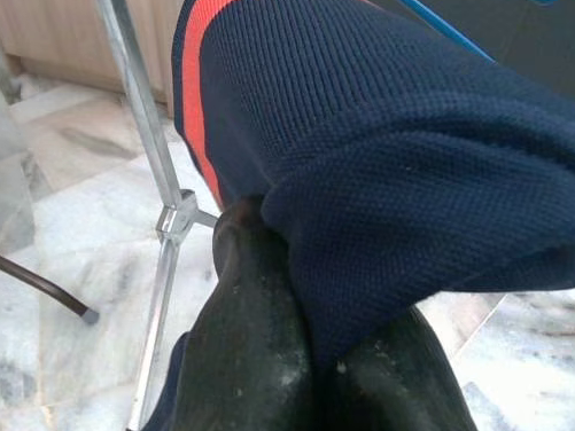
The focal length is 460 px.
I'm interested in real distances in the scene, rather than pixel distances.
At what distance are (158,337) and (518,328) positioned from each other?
26.91 inches

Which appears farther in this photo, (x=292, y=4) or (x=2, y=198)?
(x=2, y=198)

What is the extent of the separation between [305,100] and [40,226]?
1.050 metres

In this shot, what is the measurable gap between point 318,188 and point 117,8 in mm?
421

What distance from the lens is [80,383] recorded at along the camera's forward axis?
76.8 cm

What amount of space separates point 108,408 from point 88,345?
0.402 ft

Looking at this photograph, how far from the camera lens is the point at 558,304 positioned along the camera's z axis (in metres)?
0.971

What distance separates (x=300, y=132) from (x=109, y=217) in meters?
1.016

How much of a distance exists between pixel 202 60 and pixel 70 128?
123.4 centimetres

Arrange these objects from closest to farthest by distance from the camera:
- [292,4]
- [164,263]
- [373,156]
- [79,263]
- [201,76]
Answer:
1. [373,156]
2. [292,4]
3. [201,76]
4. [164,263]
5. [79,263]

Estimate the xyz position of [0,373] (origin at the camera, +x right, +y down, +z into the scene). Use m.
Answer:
(-0.491, 0.271, 0.766)

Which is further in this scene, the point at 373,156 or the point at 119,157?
the point at 119,157

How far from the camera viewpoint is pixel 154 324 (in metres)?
0.667

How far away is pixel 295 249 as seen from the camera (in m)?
0.064

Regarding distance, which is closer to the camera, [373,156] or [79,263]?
[373,156]

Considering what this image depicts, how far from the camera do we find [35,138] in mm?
1153

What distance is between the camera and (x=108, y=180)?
1.080 meters

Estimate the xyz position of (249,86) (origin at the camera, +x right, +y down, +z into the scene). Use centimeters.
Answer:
(-0.7, -2.3, 8.4)

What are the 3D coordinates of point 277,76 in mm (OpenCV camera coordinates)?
(-2, -24, 78)

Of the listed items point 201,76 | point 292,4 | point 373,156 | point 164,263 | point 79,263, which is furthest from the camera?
point 79,263

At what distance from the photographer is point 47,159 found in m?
1.108

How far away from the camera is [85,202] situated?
102.9cm

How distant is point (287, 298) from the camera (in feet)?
0.201
